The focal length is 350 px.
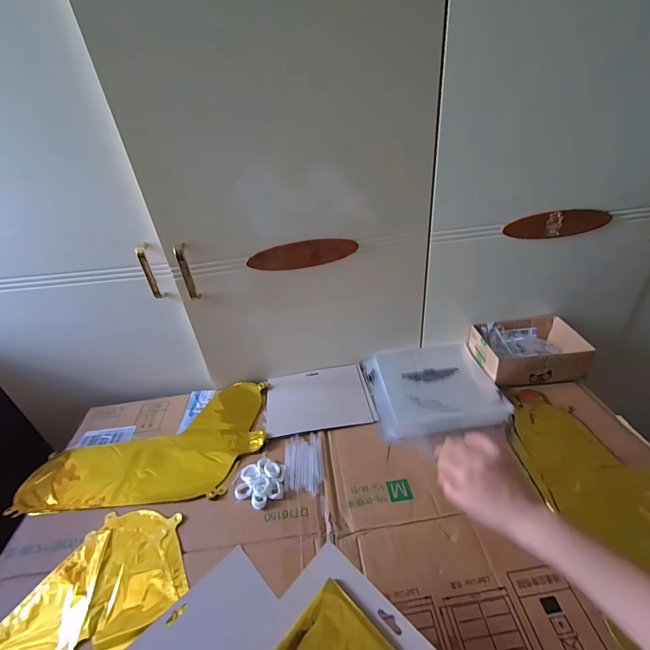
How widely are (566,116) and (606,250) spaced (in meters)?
0.280

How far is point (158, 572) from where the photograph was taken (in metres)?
0.472

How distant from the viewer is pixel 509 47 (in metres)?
0.715

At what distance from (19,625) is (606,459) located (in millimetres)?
839

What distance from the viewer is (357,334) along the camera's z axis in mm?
786

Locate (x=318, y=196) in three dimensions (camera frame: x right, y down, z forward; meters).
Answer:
(-0.014, -0.272, 0.752)

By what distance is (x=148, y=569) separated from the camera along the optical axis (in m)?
0.475

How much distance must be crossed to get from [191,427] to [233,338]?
0.187m

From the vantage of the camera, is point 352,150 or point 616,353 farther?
point 616,353

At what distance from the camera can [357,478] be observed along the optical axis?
22.18 inches

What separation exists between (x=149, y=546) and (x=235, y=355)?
344 millimetres

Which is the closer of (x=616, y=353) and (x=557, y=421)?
(x=557, y=421)

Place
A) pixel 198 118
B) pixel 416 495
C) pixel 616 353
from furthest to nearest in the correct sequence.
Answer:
pixel 616 353
pixel 198 118
pixel 416 495

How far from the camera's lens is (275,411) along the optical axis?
686mm

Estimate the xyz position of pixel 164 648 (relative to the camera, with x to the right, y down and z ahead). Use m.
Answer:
(-0.186, 0.376, 0.412)

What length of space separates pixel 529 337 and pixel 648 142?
1.314 feet

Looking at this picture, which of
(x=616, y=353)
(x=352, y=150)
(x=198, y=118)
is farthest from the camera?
(x=616, y=353)

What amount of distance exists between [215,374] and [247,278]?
21.3 cm

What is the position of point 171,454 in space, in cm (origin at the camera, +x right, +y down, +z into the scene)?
(-27.2, 23.0, 62.8)

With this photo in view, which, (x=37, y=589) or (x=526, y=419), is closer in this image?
(x=37, y=589)

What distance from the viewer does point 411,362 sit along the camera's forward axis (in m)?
0.752

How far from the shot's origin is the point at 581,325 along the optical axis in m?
0.797

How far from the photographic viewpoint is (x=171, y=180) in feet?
1.949
